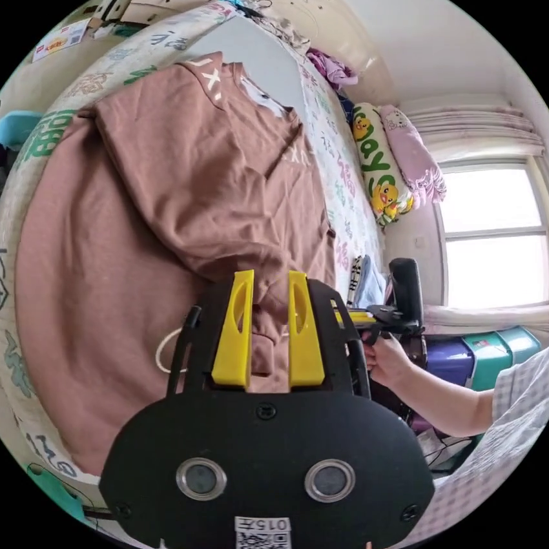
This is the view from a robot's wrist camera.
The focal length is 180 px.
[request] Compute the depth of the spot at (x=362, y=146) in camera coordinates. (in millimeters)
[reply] 994 mm
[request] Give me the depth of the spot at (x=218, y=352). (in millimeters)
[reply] 70 mm
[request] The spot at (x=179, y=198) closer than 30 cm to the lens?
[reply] Yes
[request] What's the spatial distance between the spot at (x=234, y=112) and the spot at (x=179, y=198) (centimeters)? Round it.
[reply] 22 cm
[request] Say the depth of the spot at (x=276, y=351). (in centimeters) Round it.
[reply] 30 cm
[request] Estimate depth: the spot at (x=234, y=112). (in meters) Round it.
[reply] 0.25 m
